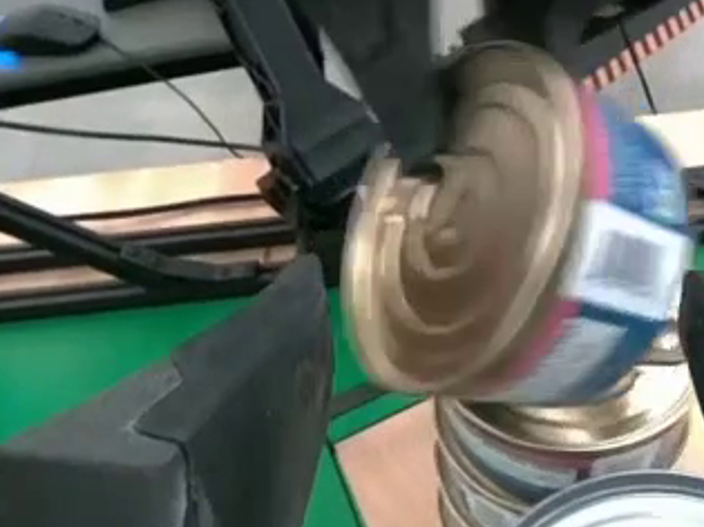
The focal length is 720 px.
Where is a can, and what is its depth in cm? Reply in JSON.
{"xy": [519, 253], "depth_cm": 15.7}
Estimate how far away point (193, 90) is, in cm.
86.2
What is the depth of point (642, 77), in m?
2.01
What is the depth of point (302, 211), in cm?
57.1
